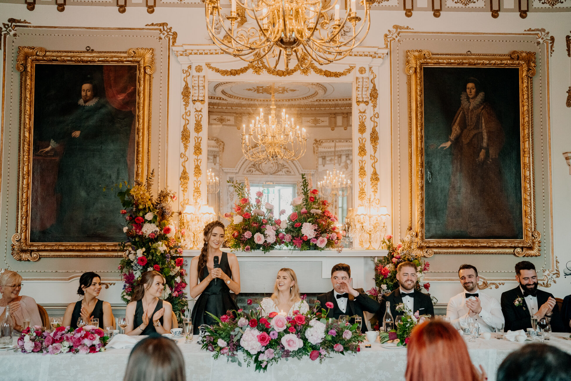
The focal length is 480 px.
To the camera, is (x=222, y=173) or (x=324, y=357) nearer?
(x=324, y=357)

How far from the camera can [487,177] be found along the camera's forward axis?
6.58 meters

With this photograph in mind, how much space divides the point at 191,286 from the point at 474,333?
2860 mm

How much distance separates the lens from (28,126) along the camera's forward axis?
641 cm

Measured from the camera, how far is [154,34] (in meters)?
6.67

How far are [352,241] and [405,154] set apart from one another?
4.57 feet

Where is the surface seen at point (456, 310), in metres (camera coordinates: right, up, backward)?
(1.94, -1.36, -5.48)

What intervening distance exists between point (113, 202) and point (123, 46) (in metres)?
2.16

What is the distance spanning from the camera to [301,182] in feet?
26.4

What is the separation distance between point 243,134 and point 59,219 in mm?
2976

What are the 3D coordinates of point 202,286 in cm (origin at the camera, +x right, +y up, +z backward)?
(-88, -102, -514)

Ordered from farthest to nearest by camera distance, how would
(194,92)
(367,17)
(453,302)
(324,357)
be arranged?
1. (194,92)
2. (453,302)
3. (367,17)
4. (324,357)

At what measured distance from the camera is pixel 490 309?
546cm

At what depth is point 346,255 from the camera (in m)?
6.17

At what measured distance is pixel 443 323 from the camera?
1938 millimetres

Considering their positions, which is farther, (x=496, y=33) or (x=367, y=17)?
(x=496, y=33)

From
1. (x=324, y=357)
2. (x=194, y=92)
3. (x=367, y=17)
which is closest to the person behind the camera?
(x=324, y=357)

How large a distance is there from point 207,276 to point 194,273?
0.48 ft

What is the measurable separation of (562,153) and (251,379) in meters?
5.43

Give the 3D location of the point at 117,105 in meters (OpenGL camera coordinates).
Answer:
(-2.29, 1.16, -6.57)

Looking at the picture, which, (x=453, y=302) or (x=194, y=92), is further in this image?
(x=194, y=92)

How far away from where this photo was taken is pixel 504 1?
6812mm

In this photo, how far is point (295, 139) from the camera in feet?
26.5
